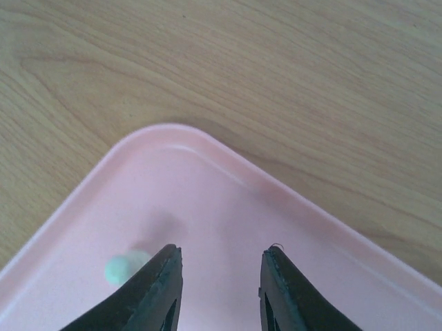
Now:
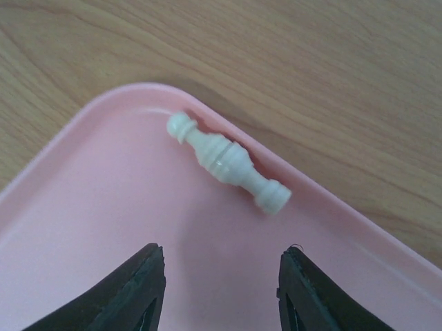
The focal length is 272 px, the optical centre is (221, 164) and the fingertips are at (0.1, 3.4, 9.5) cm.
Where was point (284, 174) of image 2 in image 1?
[283, 195]
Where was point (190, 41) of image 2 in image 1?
[202, 83]
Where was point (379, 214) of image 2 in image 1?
[379, 234]
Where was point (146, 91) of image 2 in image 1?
[167, 131]
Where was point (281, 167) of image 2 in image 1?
[281, 190]
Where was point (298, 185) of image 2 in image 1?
[294, 204]
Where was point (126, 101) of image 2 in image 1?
[149, 140]
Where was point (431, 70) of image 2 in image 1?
[420, 102]
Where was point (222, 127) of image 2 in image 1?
[232, 158]
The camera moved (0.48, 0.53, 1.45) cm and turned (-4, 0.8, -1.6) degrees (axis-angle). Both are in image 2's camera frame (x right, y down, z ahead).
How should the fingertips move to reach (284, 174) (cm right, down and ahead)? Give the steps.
Match in image 1: (283, 195)
Lens distortion: small
Without the rotation = (283, 195) rotated by (4, -0.8, 1.6) degrees = (278, 177)
Shift in x = 278 − 284 = -6 px, too small to triangulate
Estimated depth ≈ 11.2 cm
Right of the camera = (x − centre x) × depth / focal length = (284 − 221) × 11.2 / 272 = 2.6 cm
Down from the camera = (y − centre y) × depth / focal length = (174 − 164) × 11.2 / 272 = 0.4 cm
From the fingertips = (right, down, depth) − fingertips = (2.6, 0.4, 11.2) − (0.1, 3.4, 9.5) = (2.5, -3.0, 1.7) cm
If I closed now, would that point be between the fingertips? no
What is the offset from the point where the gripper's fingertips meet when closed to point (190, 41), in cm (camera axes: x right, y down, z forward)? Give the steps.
Match in image 1: (202, 83)
Lens distortion: small
Without the rotation = (202, 83) rotated by (4, -0.8, 1.6) degrees = (200, 61)
Shift in y = 61 − 41 = 20 px
Pixels from centre = 61 − 164 = -103 px
Depth = (focal length × move down − pixels from centre × move ahead) / shift = (272 × 0.53 − (-103) × 1.45) / 20 = (144.16 − (-149.35)) / 20 = 293.51 / 20 = 14.7 cm
Right of the camera ≈ -1.7 cm
Down from the camera ≈ -6.8 cm
From the fingertips = (right, down, depth) − fingertips = (-1.7, -6.8, 14.7) − (0.1, 3.4, 9.5) = (-1.8, -10.2, 5.2) cm
If I closed now, would that point be between the fingertips? no
